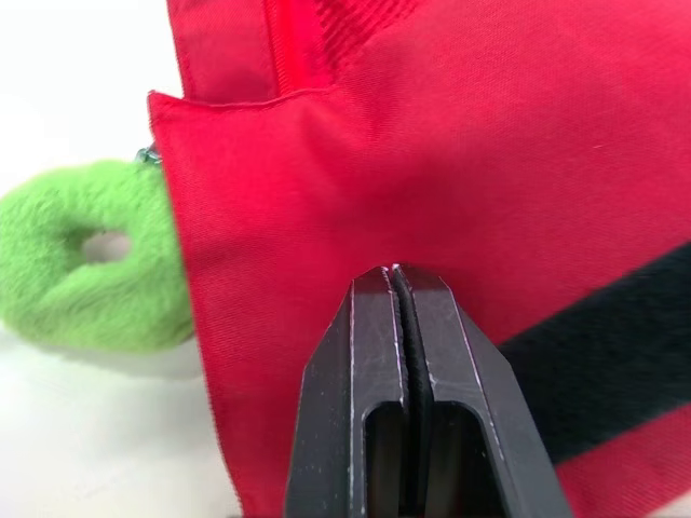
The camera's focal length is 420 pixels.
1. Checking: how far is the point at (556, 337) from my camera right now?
approx. 8.3 cm
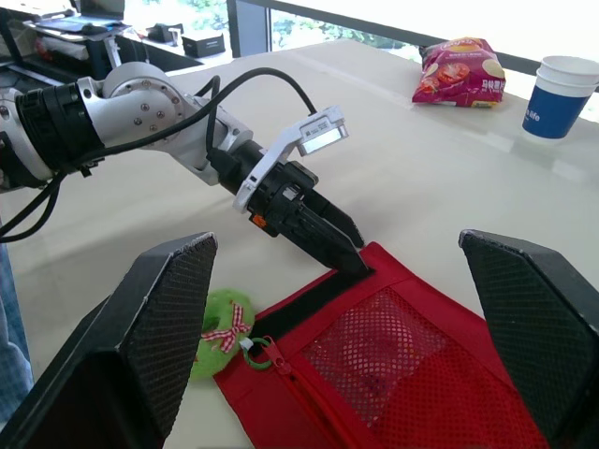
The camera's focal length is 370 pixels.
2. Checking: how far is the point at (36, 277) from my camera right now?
approx. 32.0 cm
